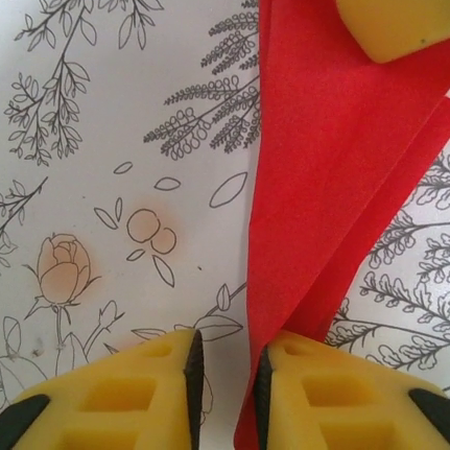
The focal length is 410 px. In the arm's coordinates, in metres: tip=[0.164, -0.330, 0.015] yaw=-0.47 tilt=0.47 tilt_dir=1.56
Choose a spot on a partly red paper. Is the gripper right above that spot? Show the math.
Partly red paper: pixel (356, 126)
Where the gripper would land: (230, 344)
Offset right in the picture ≈ 0.029 m
Offset up in the picture ≈ 0.049 m
Picture right, in the arm's axes = (cos(yaw), sin(yaw)) = (cos(-0.47), sin(-0.47)) = (0.892, -0.453)
Picture up, in the arm's axes = (-sin(yaw), cos(yaw)) = (0.453, 0.892)
Move = offset right · picture right + offset up · picture up = 0.029 · (0.892, -0.453) + 0.049 · (0.453, 0.892) = (0.048, 0.031) m
Target = tip + move = (0.164, -0.330) + (0.048, 0.031) = (0.212, -0.299) m
Length of the move = √(0.048² + 0.031²) = 0.057 m
Lined up (within 0.02 m)? 0.057 ≥ 0.02, so no
